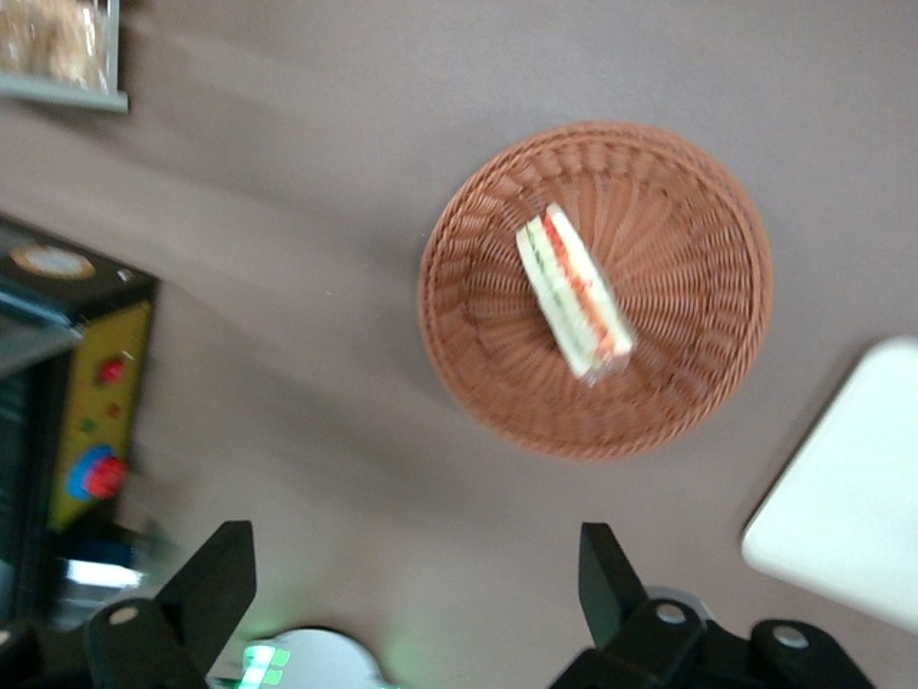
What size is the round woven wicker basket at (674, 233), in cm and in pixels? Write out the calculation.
Real size ≈ 29.0 cm
Edge pixels: (419, 290), (770, 290)
Size in the image = 770 - 419 = 351 px
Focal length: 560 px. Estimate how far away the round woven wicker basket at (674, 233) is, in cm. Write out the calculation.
Depth = focal length · real size / size in the image = 560 · 29.0 / 351 = 46.3 cm
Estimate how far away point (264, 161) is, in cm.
51.8
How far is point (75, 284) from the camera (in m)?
0.487
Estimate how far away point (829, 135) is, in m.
0.459
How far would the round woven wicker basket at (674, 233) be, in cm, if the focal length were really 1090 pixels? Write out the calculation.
Depth = focal length · real size / size in the image = 1090 · 29.0 / 351 = 90.1 cm
